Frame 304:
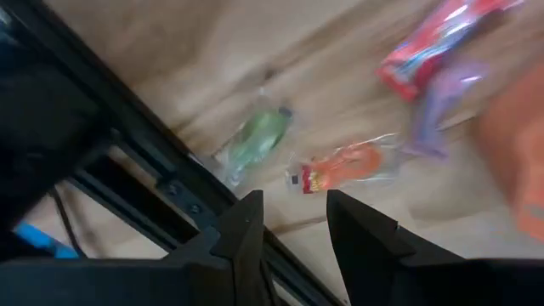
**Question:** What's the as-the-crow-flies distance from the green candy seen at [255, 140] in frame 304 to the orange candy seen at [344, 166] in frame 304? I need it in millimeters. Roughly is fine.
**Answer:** Approximately 63 mm.

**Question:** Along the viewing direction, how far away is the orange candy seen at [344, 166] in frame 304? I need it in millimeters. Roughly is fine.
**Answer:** Approximately 188 mm.

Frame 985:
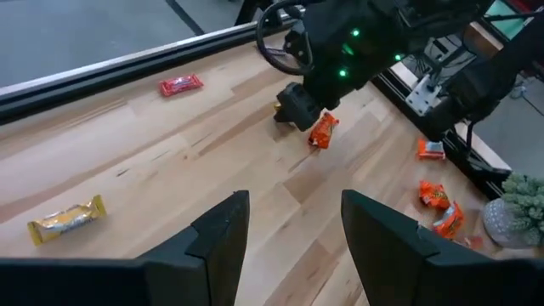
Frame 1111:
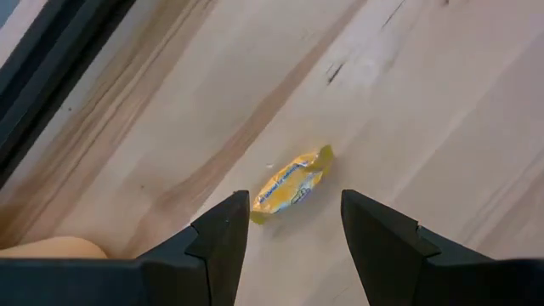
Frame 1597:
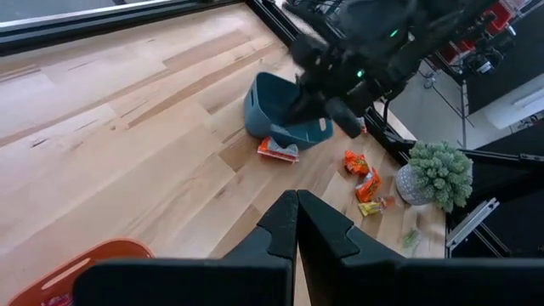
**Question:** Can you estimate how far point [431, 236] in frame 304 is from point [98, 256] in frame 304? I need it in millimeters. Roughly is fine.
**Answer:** Approximately 317 mm.

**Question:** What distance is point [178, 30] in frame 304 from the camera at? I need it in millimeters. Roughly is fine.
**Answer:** Approximately 138 mm.

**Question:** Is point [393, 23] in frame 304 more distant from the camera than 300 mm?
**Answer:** No.

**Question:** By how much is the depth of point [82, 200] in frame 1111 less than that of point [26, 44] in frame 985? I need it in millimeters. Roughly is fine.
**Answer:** 1083 mm.

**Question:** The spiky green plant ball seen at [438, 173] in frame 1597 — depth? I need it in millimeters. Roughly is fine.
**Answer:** Approximately 537 mm.

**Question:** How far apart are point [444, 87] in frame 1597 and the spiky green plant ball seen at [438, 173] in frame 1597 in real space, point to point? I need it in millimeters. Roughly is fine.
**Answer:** Approximately 5122 mm.

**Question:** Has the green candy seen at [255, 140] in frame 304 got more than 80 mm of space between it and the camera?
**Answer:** Yes.

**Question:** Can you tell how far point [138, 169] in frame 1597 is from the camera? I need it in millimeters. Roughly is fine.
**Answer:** Approximately 326 mm.

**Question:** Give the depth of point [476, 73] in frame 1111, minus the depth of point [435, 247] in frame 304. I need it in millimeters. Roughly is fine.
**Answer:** 94 mm.

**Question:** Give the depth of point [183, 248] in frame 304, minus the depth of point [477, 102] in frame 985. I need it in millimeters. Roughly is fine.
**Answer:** -438 mm.

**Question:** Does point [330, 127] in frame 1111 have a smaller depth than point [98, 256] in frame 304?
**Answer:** Yes.

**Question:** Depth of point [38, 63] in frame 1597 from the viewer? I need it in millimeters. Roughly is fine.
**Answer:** Approximately 320 mm.

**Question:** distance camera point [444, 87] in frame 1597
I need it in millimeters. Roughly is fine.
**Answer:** Approximately 4753 mm.

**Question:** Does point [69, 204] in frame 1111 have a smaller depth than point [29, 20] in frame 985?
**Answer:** Yes.

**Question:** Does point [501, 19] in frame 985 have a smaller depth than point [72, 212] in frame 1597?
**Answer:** No.

